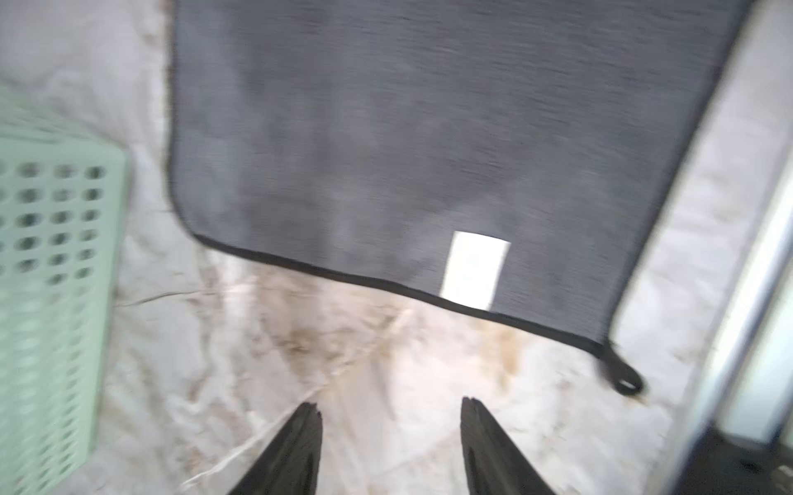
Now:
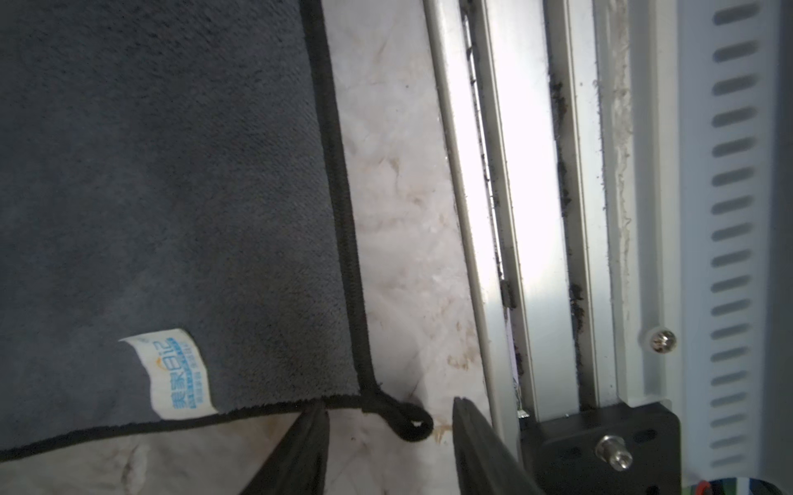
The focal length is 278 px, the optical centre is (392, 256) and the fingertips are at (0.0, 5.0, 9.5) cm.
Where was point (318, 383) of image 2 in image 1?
[571, 321]
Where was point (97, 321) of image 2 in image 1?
[445, 213]
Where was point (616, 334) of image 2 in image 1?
out of view
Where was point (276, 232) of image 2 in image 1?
[605, 200]
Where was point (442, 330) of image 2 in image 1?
[681, 326]
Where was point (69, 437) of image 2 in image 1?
[374, 280]
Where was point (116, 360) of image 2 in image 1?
[439, 244]
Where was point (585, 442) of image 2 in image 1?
[767, 465]
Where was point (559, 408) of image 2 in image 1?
[745, 431]
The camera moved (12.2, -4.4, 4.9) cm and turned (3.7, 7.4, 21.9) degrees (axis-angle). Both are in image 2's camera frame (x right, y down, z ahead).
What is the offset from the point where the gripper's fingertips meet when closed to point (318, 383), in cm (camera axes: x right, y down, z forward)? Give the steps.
Same point in image 1: (571, 321)
Lens distortion: small
Corrected for the turn = (571, 321) rotated by (-3.7, -7.4, -21.9) degrees = (539, 273)
Parallax in x = 539 - 318 = 221 px
Pixels from centre = 539 - 392 = 147 px
Depth = (focal length × move right - pixels from centre × move ahead) / parallax = (278 × 12.2 - 147 × 4.9) / 221 = (3391.6 - 720.3) / 221 = 2671.3 / 221 = 12.1 cm
Right of the camera ≈ -3.2 cm
Down from the camera ≈ 5.2 cm
Offset = (right, down, depth) - fingertips = (-3.2, 5.2, 12.1) - (0.0, 5.0, 9.5) = (-3.2, 0.2, 2.6) cm
Between the fingers? no
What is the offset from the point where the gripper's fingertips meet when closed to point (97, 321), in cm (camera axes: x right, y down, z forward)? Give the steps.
Same point in image 1: (445, 213)
Lens distortion: small
Corrected for the turn = (445, 213) rotated by (-3.7, -7.4, -21.9) degrees = (393, 222)
Parallax in x = 393 - 97 = 296 px
Pixels from centre = 393 - 392 = 1 px
Depth = (focal length × move right - pixels from centre × move ahead) / parallax = (278 × 12.2 - 1 × 4.9) / 296 = (3391.6 - 4.9) / 296 = 3386.7 / 296 = 11.4 cm
Right of the camera ≈ -12.1 cm
Down from the camera ≈ 2.5 cm
Offset = (right, down, depth) - fingertips = (-12.1, 2.5, 11.4) - (0.0, 5.0, 9.5) = (-12.1, -2.5, 1.9) cm
Between the fingers? no
